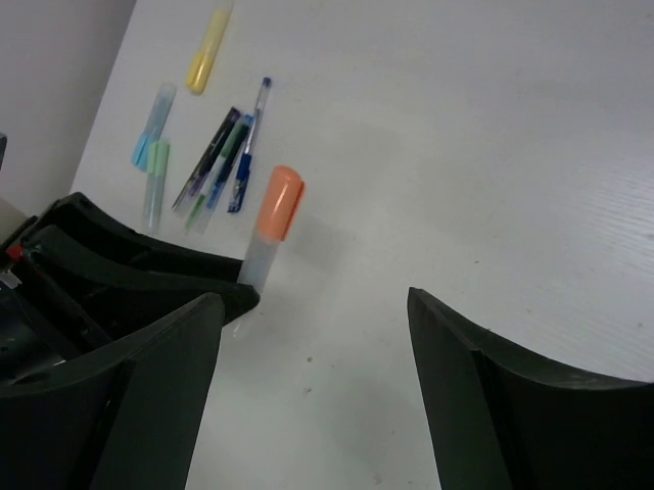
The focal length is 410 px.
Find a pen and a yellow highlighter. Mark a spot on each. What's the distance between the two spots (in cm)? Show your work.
Pen: pixel (191, 188), depth: about 46.5 cm
Yellow highlighter: pixel (205, 56), depth: about 47.8 cm
Gap across the image: about 16.0 cm
Depth gap = 47.8 - 46.5 = 1.3 cm
Distance = sqrt(gap across the image^2 + depth gap^2) = sqrt(16.0^2 + 1.3^2) = 16.1 cm
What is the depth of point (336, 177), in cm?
36.7
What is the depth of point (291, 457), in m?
0.355
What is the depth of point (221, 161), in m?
0.446
